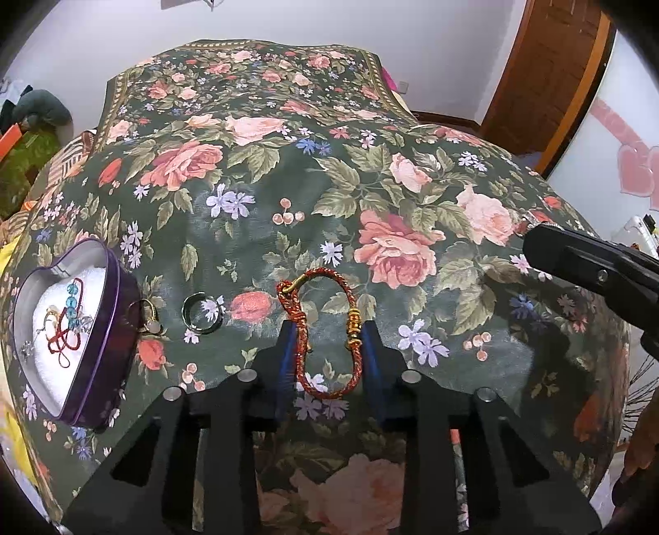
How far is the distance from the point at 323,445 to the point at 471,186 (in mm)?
183

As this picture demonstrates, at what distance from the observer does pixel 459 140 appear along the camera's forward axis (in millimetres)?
190

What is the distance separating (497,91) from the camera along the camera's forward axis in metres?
1.269

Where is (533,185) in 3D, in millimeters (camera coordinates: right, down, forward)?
(189, -74, 172)

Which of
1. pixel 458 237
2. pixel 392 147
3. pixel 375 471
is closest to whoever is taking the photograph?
pixel 375 471

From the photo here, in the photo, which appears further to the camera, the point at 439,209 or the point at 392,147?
the point at 392,147

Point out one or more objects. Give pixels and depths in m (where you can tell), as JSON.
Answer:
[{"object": "wooden door", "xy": [548, 70]}, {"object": "dark ring", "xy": [203, 312]}, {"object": "red braided bracelet", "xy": [325, 329]}, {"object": "purple heart-shaped tin", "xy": [62, 338]}, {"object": "floral bedspread", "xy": [330, 173], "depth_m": 0.159}, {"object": "gold ring", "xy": [146, 315]}]

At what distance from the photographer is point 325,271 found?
0.140 meters

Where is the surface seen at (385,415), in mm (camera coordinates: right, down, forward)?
(16, 44, 64)

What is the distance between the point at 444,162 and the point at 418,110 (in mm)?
1805

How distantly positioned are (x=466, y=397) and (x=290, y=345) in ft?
0.226

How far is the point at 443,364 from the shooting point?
0.366 feet

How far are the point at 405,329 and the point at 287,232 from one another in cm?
8.4

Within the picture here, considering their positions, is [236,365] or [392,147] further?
[392,147]

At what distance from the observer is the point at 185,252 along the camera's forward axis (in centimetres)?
12.6

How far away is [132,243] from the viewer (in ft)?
0.405

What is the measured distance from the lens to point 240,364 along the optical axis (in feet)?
0.348

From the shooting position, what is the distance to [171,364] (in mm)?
99
